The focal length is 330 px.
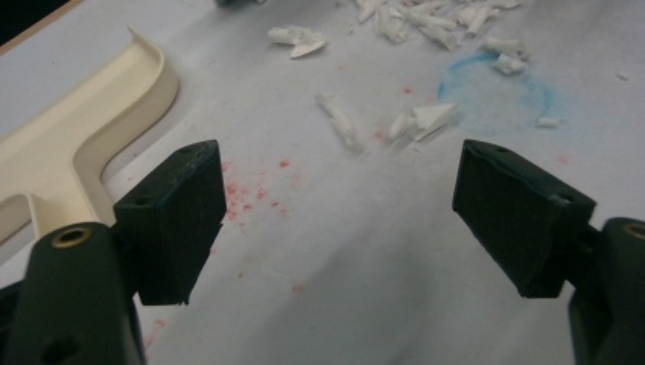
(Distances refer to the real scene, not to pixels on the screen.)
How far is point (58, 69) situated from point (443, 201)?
1.029ft

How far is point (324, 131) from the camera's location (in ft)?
0.52

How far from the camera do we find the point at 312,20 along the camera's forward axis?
21.0 centimetres

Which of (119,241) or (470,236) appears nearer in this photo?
(119,241)

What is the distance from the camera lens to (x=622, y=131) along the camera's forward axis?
0.401 ft

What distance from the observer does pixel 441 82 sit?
15.6cm

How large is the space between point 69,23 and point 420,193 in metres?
0.37

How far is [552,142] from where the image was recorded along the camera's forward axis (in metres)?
0.13

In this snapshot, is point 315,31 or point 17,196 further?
point 315,31

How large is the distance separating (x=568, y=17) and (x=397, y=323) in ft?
0.54

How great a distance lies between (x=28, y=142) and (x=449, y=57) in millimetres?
267

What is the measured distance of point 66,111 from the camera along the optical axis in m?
0.23

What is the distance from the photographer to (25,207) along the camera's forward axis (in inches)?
6.40

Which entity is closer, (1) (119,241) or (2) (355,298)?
(1) (119,241)

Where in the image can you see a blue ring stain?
(490, 84)

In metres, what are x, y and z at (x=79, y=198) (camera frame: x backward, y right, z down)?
(-0.157, -0.117, 0.007)

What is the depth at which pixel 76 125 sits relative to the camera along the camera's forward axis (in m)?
0.21

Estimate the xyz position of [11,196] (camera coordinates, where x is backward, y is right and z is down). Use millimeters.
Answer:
(-159, -151, 7)
